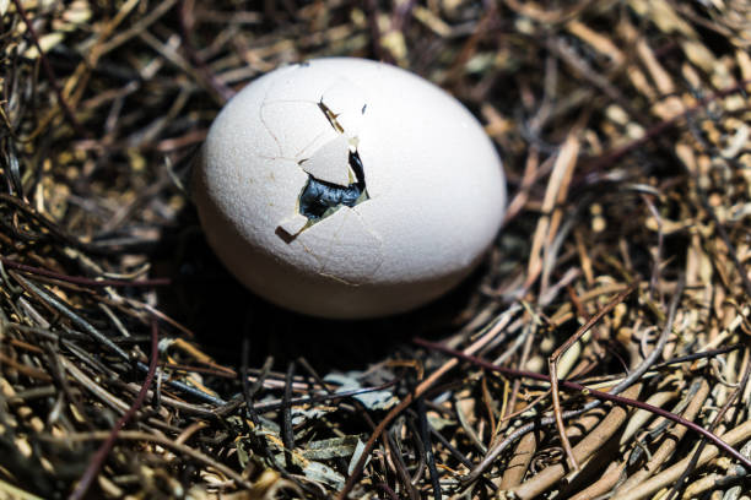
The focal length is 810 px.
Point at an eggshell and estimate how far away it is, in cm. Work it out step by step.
Pixel: (322, 158)
Endpoints: (196, 173), (503, 205)
Size in pixels = sqrt((503 - 196)^2 + (205 - 173)^2) = 309 px
Physical size ≈ 5.5 cm
Distance = focal length * physical size / size in pixels = 810 * 5.5 / 309 = 14.4 cm
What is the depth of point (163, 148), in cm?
18.5
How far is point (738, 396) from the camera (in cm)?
14.5
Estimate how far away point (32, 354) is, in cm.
13.2
